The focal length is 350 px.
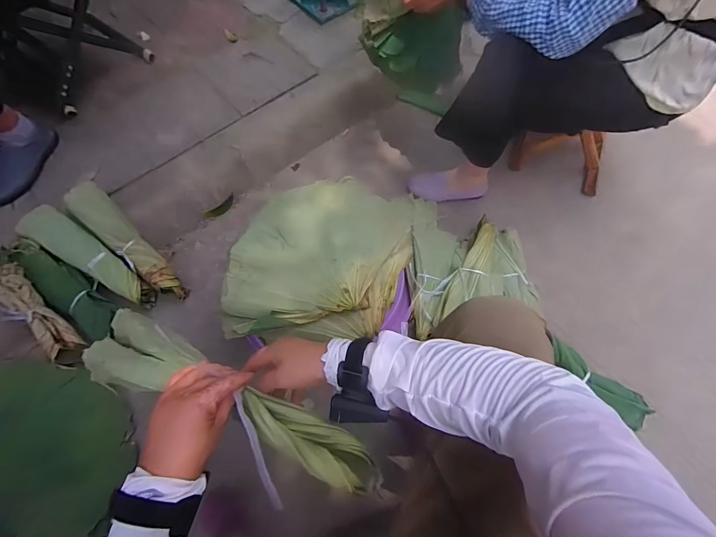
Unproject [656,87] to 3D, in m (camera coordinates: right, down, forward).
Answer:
(0.602, -0.364, 0.715)

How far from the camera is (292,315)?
0.734 metres

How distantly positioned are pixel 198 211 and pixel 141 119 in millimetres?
421

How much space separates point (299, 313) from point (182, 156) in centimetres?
63.8

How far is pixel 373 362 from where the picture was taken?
385mm

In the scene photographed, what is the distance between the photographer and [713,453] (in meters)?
0.939

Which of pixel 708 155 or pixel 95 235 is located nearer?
pixel 95 235

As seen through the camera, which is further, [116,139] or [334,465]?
[116,139]

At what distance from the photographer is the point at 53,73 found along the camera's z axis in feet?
3.339

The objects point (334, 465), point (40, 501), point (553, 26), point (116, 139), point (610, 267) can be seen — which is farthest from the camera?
point (116, 139)

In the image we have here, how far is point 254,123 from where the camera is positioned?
3.577ft

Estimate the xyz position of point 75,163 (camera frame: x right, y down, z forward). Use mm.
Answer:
(-875, -326, 1096)

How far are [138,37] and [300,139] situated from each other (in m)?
0.647

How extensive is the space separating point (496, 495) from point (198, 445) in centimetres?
32.5

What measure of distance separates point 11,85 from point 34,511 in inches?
42.45

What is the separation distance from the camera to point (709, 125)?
1.184 meters

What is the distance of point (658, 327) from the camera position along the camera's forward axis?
997mm

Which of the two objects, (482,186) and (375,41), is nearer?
(375,41)

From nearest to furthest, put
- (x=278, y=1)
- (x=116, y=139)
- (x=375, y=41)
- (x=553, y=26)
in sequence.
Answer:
(x=553, y=26) < (x=375, y=41) < (x=116, y=139) < (x=278, y=1)

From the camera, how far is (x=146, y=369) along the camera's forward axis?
466 mm

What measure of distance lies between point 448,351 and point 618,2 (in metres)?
0.646

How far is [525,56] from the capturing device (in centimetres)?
77.7

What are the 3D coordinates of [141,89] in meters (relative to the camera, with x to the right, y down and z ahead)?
(-0.714, -0.592, 1.171)
